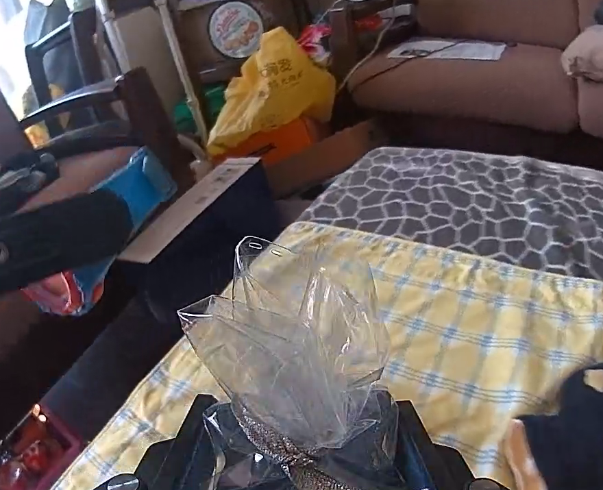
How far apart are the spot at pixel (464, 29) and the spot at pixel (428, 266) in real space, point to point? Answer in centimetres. roughly 126.8 centimetres
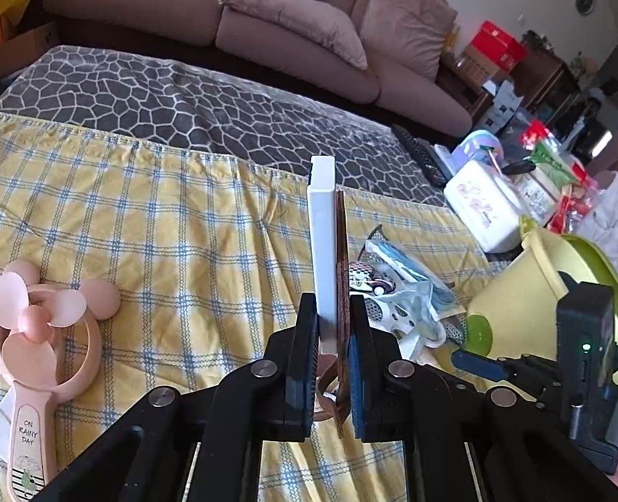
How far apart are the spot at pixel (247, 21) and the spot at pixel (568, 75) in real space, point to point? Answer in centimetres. roughly 244.8 centimetres
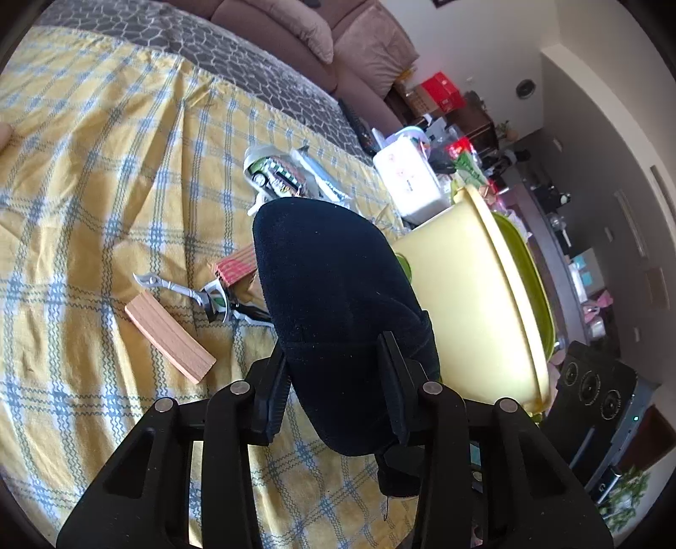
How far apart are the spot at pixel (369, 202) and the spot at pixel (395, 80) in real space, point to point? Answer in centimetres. roughly 162.2 centimetres
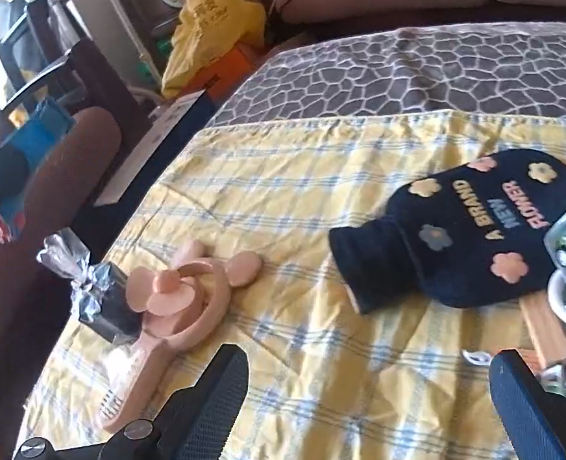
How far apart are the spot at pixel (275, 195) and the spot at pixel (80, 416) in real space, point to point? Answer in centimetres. roughly 25.8 centimetres
